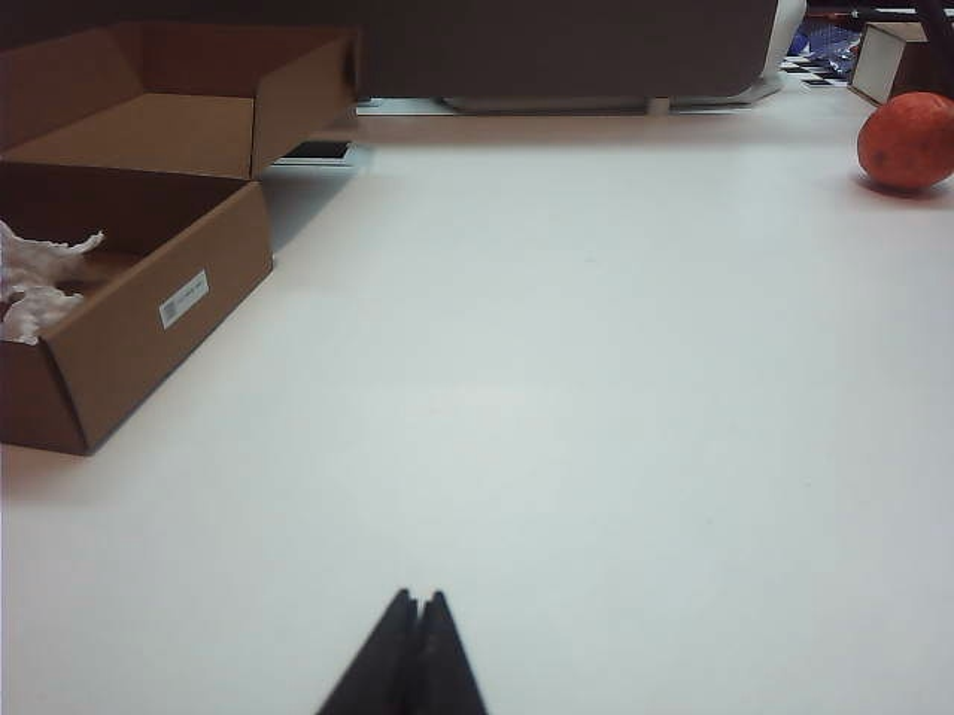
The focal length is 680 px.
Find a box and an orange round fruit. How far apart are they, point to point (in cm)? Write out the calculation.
Box: pixel (896, 63), depth ≈ 72.7 cm
Orange round fruit: pixel (905, 140), depth ≈ 52.6 cm
Difference across the image ≈ 18.7 cm
Depth difference = 72.7 − 52.6 = 20.1 cm
Total distance = √(difference across the image² + depth difference²) = √(18.7² + 20.1²) = 27.5 cm
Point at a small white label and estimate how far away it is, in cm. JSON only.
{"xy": [190, 294], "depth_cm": 36.1}
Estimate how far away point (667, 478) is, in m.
0.29
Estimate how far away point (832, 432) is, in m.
0.32
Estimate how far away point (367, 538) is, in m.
0.27
